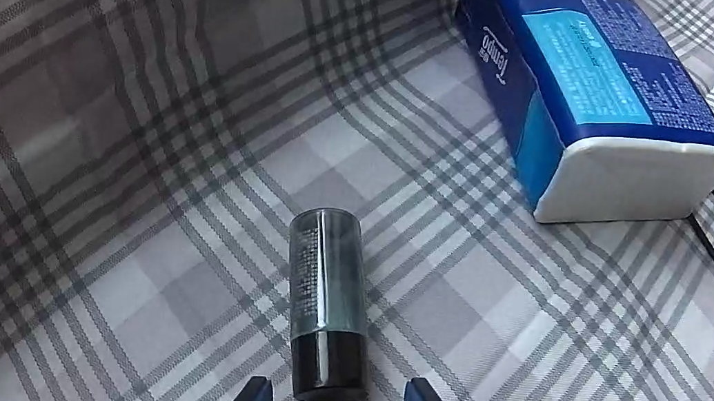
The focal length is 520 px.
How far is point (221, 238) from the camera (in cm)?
21.1
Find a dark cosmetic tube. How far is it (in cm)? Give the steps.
Location: (327, 313)
Endpoints: (290, 307), (365, 304)
Apparent size = √((365 - 290)² + (307 - 304)²) = 75 px
Real size ≈ 2.6 cm
Depth = focal length · real size / apparent size = 520 · 2.6 / 75 = 18.0 cm
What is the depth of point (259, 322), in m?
0.195
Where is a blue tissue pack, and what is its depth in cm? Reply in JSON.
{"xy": [591, 96], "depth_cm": 18.0}
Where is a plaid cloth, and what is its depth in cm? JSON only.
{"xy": [61, 96], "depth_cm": 16.3}
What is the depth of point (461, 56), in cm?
27.3
